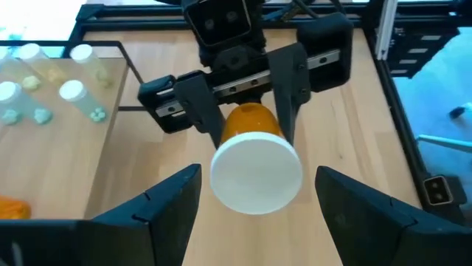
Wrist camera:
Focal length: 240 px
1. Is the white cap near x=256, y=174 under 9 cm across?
yep
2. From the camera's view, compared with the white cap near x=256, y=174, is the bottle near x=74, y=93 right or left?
left
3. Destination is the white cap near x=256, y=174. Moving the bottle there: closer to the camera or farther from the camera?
closer
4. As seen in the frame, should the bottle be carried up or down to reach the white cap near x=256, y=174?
down
